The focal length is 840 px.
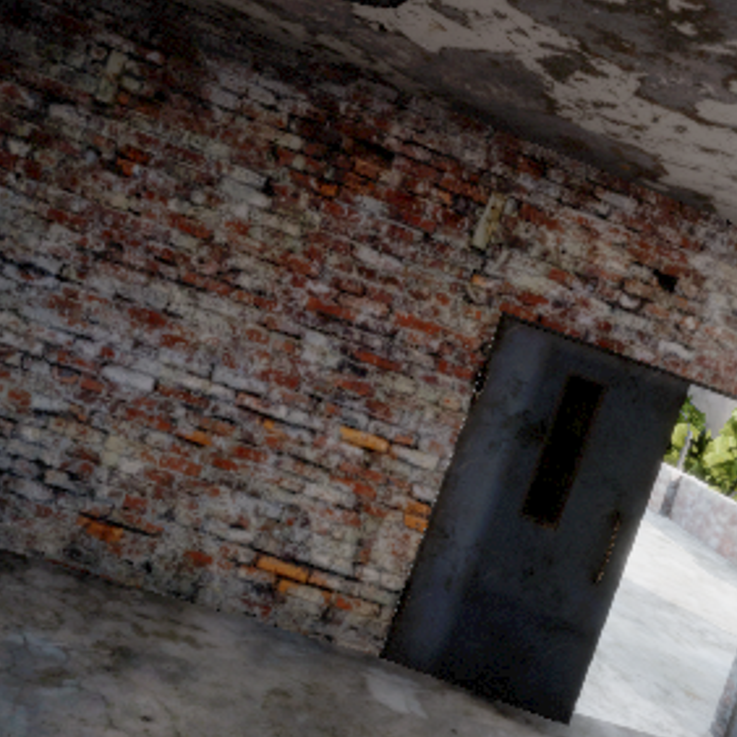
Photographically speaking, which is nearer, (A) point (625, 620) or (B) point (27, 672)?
(B) point (27, 672)

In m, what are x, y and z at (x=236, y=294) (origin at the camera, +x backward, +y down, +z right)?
(-4.85, -0.44, -0.74)

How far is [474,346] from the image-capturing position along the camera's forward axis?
4969mm

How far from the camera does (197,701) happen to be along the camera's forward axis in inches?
159

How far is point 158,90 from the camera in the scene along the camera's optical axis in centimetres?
468

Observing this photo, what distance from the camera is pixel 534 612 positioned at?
16.5 ft

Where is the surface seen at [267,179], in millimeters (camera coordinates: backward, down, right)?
(-4775, -1096, -558)

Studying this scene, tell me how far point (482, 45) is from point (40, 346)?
2.94 m

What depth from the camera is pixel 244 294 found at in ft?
15.9

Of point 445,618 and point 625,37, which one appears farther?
point 445,618

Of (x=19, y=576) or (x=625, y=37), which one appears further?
(x=19, y=576)

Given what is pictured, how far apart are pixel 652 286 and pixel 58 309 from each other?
136 inches

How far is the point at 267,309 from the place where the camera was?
4.87m

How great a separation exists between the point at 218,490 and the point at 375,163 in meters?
2.10

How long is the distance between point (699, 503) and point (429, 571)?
33.5ft

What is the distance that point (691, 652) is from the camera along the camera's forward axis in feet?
24.1

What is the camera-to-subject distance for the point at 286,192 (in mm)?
4791

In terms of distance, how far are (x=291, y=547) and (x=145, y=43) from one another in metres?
2.99

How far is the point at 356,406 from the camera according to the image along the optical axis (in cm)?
497

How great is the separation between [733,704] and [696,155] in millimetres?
3728

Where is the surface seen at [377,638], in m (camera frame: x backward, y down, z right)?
(-5.14, 1.60, 0.08)

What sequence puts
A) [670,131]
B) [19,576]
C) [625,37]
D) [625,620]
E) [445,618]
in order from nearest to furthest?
[625,37], [670,131], [19,576], [445,618], [625,620]

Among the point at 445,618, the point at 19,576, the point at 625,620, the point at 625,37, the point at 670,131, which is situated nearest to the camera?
the point at 625,37
